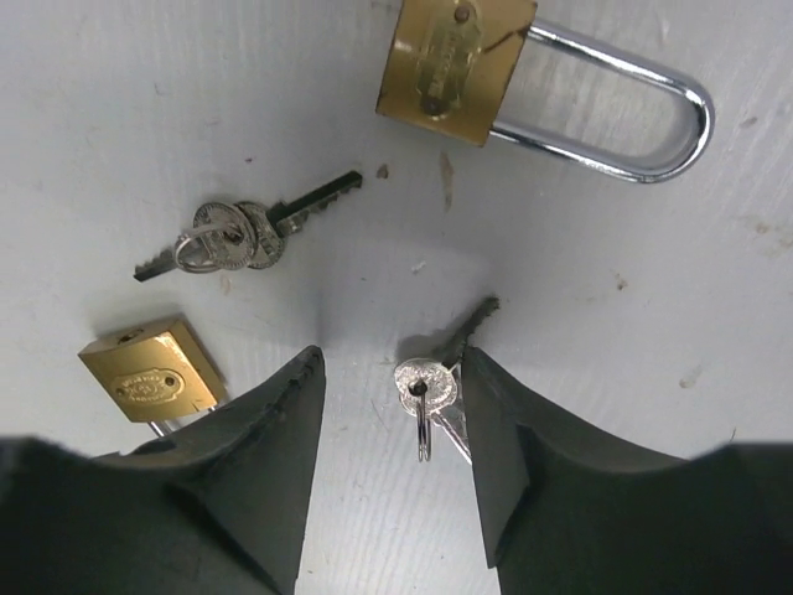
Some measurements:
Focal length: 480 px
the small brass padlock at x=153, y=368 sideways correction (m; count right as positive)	-0.076
